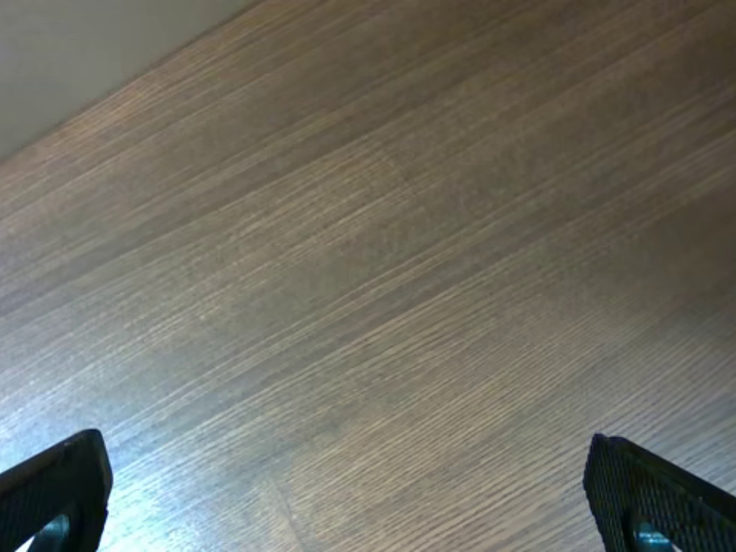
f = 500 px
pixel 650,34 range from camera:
34.7 cm.
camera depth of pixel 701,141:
32.8 cm.
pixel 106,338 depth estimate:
32.9 cm.
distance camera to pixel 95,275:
33.9 cm.
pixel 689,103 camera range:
33.4 cm.
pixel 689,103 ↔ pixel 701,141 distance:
2.8 cm.
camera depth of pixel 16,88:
31.4 cm.
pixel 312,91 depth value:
35.6 cm.
